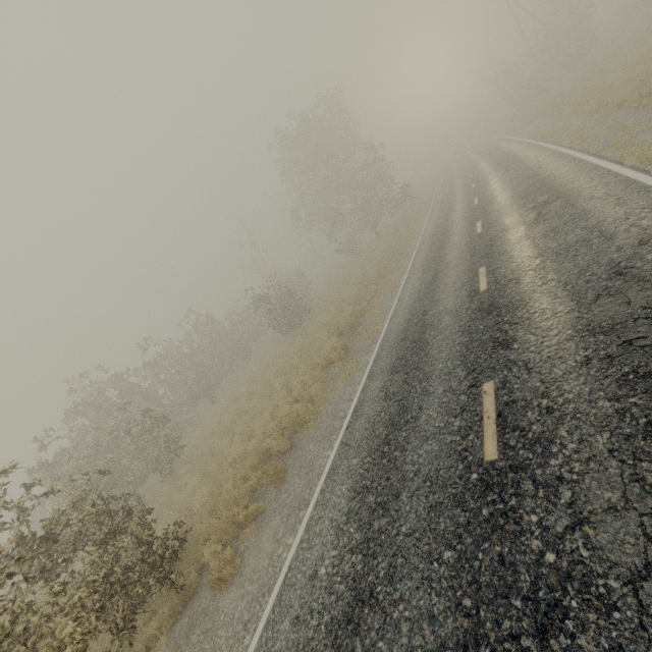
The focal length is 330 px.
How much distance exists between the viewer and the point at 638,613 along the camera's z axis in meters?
2.32

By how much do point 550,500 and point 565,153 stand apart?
1436cm

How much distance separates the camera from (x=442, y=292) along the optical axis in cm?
981

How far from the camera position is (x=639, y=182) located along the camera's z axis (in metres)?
7.11

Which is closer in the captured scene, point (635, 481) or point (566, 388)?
point (635, 481)

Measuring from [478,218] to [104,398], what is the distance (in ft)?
71.4

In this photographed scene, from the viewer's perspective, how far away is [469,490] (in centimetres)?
400

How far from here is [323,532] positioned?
5.36 m

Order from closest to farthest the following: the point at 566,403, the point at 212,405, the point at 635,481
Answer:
the point at 635,481
the point at 566,403
the point at 212,405

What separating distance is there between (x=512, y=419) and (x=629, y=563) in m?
1.93

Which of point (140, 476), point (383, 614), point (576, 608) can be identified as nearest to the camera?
point (576, 608)

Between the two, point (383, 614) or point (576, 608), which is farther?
point (383, 614)

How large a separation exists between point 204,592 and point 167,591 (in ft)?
4.87

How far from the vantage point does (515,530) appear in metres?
3.28

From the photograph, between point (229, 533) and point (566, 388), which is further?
point (229, 533)

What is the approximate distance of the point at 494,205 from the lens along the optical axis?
13.4 metres

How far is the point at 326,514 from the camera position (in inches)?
223

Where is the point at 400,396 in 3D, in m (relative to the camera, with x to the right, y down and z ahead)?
(1.58, 1.49, 6.88)

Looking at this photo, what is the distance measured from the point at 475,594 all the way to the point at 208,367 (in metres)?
27.6

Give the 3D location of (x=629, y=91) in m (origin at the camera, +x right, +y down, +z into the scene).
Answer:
(11.56, -8.95, 12.43)

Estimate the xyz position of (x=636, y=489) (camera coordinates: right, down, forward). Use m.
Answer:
(2.74, 1.44, 2.88)

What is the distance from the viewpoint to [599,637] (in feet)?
7.72

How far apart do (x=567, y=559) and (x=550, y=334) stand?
3342 mm
